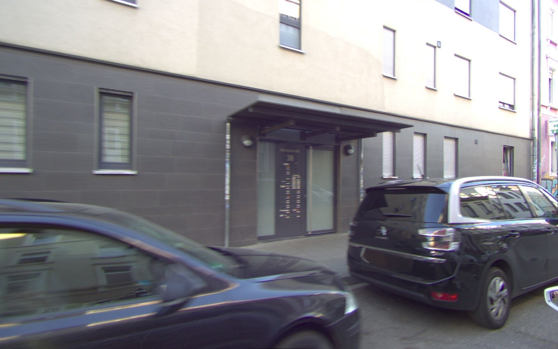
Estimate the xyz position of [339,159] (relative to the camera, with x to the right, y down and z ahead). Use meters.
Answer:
(1.54, -0.43, 7.47)

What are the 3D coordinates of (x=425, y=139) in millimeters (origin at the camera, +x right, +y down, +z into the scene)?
(4709, -1173, 9340)

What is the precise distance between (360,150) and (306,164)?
1.68 metres

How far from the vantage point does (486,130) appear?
445 inches

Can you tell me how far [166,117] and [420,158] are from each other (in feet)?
25.7

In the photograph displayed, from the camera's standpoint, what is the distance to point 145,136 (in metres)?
5.13

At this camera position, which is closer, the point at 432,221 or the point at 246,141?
the point at 432,221

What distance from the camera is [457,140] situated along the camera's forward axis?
1029 centimetres

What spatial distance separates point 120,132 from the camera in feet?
17.3

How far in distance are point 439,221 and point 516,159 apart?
42.6 feet

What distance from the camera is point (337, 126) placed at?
22.9 ft

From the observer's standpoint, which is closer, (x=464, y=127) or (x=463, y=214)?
(x=463, y=214)

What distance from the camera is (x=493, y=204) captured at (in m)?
3.59

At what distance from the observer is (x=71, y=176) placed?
15.1ft

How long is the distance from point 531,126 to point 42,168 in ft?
58.6

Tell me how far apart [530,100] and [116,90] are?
651 inches

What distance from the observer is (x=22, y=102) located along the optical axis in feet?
14.4

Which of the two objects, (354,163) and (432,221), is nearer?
(432,221)

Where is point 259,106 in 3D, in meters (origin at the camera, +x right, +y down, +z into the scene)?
(-0.37, -1.13, 4.86)

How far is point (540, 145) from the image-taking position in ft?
45.2

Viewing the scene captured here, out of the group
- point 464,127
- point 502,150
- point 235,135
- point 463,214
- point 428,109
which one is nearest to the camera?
point 463,214

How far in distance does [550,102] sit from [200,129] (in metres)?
17.4

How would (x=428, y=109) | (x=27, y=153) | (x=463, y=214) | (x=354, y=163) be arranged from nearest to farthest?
(x=463, y=214) < (x=27, y=153) < (x=354, y=163) < (x=428, y=109)
